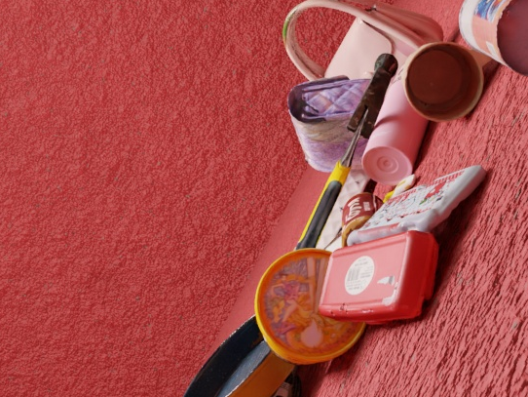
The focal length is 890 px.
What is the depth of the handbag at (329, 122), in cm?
128.7
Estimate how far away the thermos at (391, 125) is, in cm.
116.3
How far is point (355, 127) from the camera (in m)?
1.169
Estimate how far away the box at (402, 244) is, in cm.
83.2
